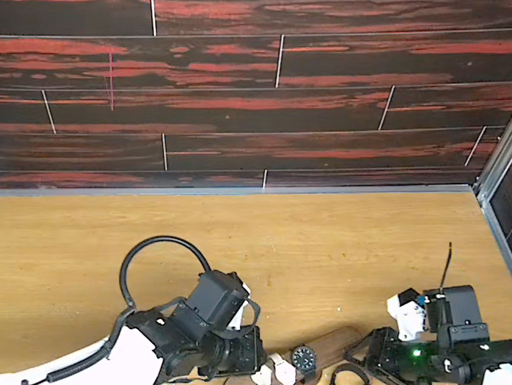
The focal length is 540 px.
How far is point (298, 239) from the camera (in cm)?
114.4
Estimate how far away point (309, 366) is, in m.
0.864
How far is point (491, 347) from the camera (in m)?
0.631
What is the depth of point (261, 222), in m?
1.174
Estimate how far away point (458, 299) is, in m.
0.683
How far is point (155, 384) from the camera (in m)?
0.604
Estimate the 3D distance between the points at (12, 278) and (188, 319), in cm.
56.1
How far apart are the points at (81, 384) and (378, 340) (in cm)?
46.5
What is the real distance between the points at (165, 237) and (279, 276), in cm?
34.0
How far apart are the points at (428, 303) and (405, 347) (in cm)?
8.3
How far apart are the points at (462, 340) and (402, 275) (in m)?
0.423
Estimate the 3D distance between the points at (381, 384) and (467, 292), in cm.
30.2
